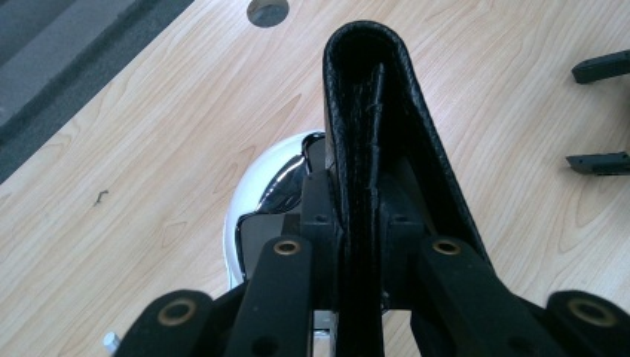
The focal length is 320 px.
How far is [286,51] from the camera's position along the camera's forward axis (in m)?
0.351

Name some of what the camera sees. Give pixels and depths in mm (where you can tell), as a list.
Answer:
- grey round cap (268, 11)
- light wooden worktop (149, 149): 332 mm
- folded black leather case (379, 112)

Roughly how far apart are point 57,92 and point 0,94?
200 mm

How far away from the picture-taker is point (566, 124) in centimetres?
29.9

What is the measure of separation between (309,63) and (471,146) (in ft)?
0.603

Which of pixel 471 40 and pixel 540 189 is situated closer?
pixel 540 189

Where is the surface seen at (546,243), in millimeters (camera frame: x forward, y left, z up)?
(272, -196, -55)

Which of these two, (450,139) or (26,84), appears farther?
(26,84)

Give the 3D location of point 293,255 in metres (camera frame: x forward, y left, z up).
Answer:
(0.073, 0.005, -0.017)

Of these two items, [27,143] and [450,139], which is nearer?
[450,139]

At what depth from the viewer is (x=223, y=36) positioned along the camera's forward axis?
1.197ft

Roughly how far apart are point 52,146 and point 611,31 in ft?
1.937

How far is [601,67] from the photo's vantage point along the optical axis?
288 mm

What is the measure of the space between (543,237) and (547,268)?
0.026 m

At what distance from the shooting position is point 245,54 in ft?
1.165

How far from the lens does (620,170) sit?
0.253 m

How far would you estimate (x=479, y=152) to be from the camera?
300 mm

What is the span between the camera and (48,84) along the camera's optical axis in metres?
1.087
